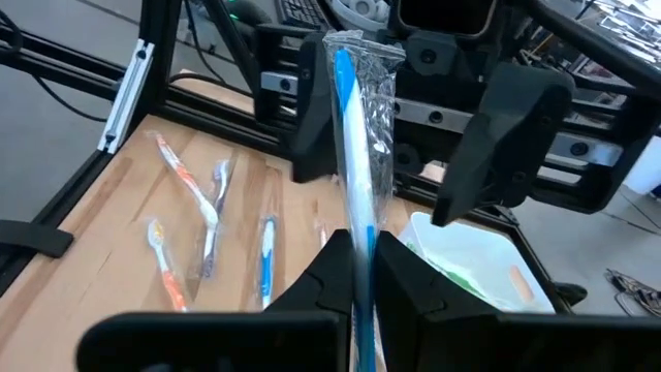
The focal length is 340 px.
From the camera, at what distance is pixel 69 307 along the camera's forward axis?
278 mm

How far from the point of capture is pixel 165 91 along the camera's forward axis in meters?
0.49

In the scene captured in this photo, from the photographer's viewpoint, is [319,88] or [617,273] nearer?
[319,88]

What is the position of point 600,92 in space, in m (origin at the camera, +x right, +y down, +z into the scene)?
(0.115, -0.040, 0.142)

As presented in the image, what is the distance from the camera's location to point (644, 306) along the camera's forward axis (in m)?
2.72

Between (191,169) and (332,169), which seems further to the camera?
(191,169)

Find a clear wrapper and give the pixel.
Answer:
[356, 135]

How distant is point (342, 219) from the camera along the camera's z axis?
51.0 centimetres

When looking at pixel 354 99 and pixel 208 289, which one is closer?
pixel 354 99

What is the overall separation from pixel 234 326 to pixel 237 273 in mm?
355

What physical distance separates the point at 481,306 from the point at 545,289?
2.168 ft

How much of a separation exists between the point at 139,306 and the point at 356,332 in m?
0.28

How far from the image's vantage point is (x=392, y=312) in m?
0.07

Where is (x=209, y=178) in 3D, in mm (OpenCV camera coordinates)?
(-165, -12, 456)

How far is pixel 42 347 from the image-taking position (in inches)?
9.93

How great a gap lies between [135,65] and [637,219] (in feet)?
18.86

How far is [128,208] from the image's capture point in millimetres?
370

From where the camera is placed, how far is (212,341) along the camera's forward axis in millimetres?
35
